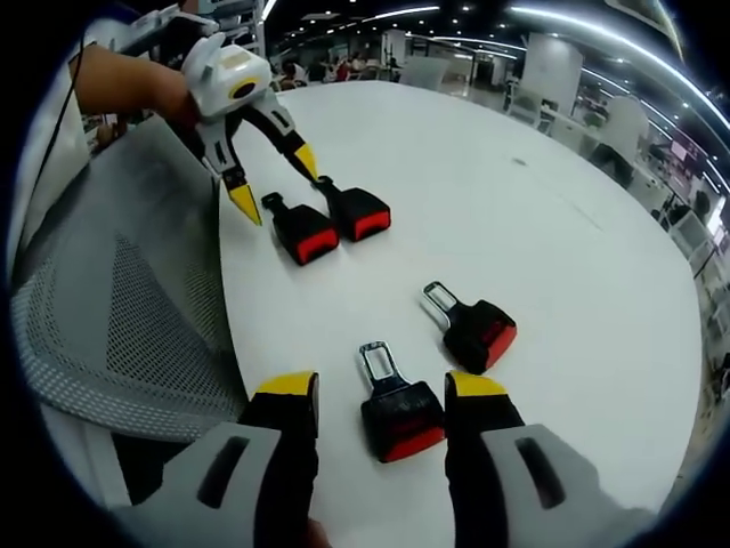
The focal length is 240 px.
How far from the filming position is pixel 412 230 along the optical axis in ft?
0.92

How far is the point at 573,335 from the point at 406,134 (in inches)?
20.48

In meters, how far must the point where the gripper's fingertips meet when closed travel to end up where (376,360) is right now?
0.05

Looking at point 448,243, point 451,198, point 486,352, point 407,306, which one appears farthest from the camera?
point 451,198

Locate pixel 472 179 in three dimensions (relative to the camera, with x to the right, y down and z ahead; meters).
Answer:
(0.178, -0.167, 0.380)

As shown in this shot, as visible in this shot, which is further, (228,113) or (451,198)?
(451,198)

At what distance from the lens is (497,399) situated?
7.5 centimetres

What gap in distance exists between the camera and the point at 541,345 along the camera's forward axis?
0.18 metres

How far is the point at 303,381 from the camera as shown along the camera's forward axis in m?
0.10

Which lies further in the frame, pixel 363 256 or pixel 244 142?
pixel 244 142

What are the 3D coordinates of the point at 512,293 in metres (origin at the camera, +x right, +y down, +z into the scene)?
(0.147, 0.021, 0.223)

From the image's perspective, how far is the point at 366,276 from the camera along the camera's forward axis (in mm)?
233

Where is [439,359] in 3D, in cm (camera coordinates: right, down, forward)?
(5.4, 6.8, 17.9)

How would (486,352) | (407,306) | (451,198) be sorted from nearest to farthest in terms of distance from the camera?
(486,352)
(407,306)
(451,198)

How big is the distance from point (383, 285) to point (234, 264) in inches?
6.54

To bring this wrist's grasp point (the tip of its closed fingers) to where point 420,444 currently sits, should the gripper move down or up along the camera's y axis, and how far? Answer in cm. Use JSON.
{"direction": "down", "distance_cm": 4.5}

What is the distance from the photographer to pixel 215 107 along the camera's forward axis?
0.14 meters

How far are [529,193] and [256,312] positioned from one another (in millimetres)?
481

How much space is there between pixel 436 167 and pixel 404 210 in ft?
0.53

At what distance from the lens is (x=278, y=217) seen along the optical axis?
0.25 metres

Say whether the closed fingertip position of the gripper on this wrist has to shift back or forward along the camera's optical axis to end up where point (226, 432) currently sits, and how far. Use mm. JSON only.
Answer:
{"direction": "back", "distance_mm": 71}

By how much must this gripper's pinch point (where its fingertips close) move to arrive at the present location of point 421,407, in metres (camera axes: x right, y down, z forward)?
(0.026, 0.020, 0.006)

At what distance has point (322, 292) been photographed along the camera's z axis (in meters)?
0.22

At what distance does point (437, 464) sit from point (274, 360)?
146 mm

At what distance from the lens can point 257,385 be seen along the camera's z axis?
6.21 inches

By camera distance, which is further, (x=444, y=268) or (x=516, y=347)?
(x=444, y=268)

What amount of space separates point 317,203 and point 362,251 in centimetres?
11.1
